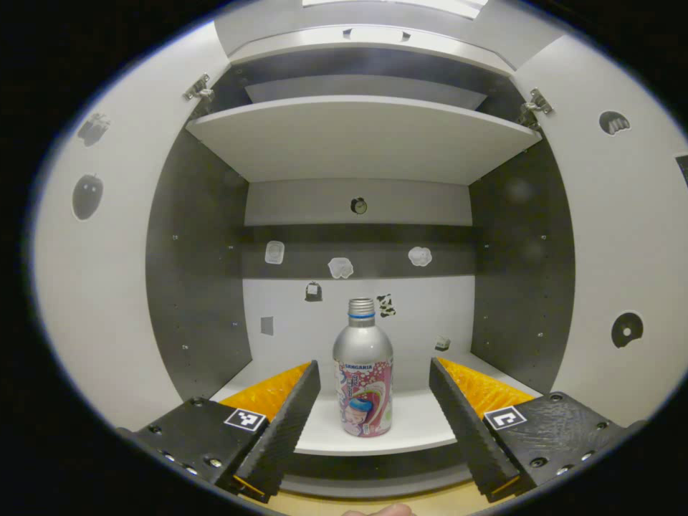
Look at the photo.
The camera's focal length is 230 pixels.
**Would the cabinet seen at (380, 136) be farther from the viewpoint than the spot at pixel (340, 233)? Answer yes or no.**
No

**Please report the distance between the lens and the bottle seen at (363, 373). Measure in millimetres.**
182 millimetres

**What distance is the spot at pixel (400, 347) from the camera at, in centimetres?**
42.8 centimetres

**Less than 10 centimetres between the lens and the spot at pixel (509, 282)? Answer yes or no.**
No

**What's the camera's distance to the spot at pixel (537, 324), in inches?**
8.8 inches

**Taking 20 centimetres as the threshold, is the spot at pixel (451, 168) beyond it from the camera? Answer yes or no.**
Yes

